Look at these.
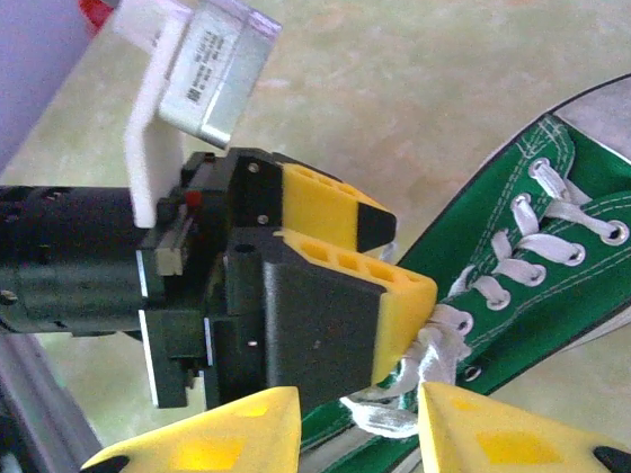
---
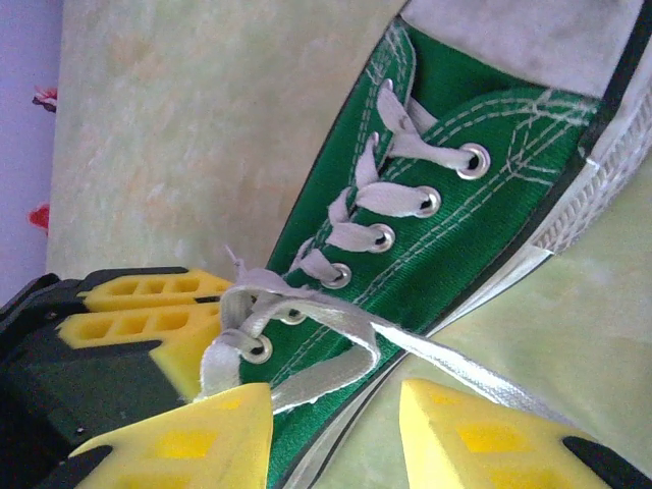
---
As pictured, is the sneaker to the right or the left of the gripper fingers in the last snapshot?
Right
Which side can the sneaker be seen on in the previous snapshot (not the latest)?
Right
